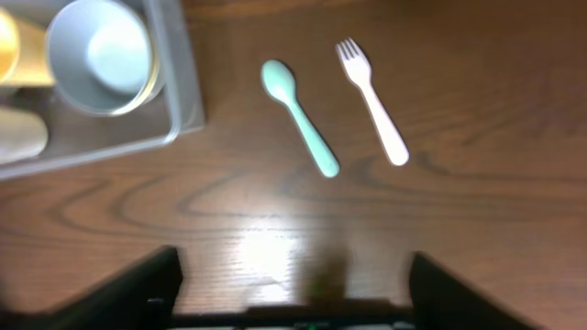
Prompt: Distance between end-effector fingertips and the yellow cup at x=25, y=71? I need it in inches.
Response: 14.7 inches.

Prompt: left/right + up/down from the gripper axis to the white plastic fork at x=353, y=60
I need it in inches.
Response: 2.8 inches to the right, 1.5 inches up.

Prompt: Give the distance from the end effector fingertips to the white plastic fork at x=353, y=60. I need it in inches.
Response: 11.8 inches.

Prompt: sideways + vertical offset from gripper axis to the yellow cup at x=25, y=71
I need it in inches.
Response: 11.0 inches to the left, 1.2 inches up.

